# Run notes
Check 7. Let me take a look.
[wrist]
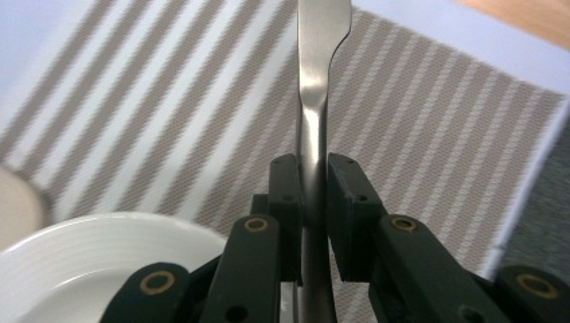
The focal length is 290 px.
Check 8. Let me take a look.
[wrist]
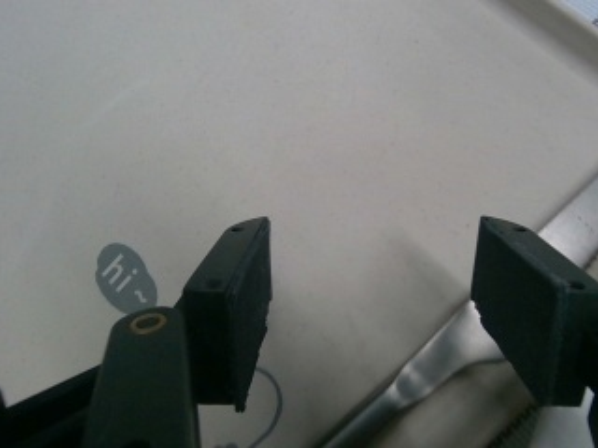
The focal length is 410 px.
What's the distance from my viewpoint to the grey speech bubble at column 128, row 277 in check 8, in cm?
15.3 cm
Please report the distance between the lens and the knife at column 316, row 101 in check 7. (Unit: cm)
10.9 cm
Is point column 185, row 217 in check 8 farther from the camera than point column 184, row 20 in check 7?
no
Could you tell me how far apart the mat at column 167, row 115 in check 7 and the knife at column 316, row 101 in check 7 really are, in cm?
11.0 cm
